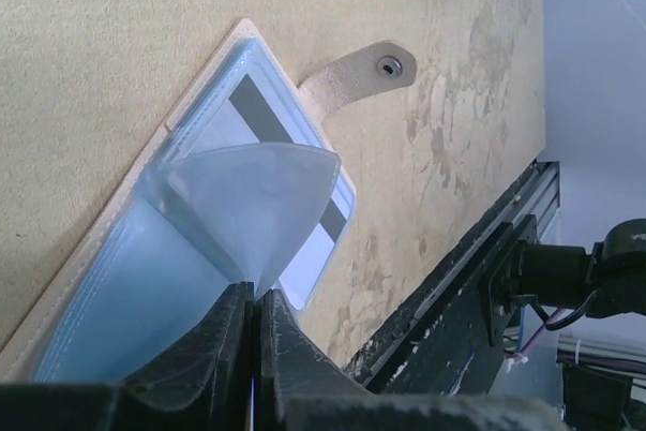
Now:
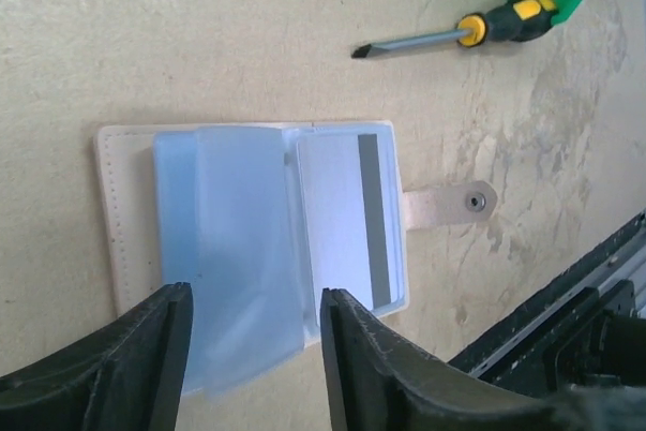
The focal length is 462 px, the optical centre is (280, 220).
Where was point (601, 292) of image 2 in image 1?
[514, 225]
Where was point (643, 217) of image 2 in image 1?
[535, 161]
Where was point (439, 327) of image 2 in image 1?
[407, 259]
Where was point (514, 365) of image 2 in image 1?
[459, 292]
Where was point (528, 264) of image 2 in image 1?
[467, 199]
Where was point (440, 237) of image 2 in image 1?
[407, 171]
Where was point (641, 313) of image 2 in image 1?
[541, 243]
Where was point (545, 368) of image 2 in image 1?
[480, 293]
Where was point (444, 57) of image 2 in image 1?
out of view
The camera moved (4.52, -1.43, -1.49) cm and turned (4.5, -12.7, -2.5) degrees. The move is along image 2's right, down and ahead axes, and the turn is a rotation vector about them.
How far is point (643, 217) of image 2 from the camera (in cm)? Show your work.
Match in image 1: (535, 161)
Lens distortion: small
With the camera's turn undone = (535, 161) rotated by (-4.5, 12.7, 2.5) degrees = (690, 206)
Disparity in x = 690 − 643 = 47 px
Pixels from centre = 690 − 280 = 410 px
Depth = (focal length × move right − pixels from centre × move ahead) ÷ disparity = (462 × 4.52 − 410 × (-1.49)) ÷ 47 = (2088.24 − (-610.9)) ÷ 47 = 2699.14 ÷ 47 = 57.4 cm
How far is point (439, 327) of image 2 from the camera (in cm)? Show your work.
Match in image 1: (407, 259)
Lens distortion: small
With the camera's turn undone = (407, 259) rotated by (-4.5, 12.7, 2.5) degrees = (526, 310)
Disparity in x = 526 − 439 = 87 px
Pixels from centre = 526 − 280 = 246 px
Depth = (focal length × move right − pixels from centre × move ahead) ÷ disparity = (462 × 4.52 − 246 × (-1.49)) ÷ 87 = (2088.24 − (-366.54)) ÷ 87 = 2454.78 ÷ 87 = 28.2 cm
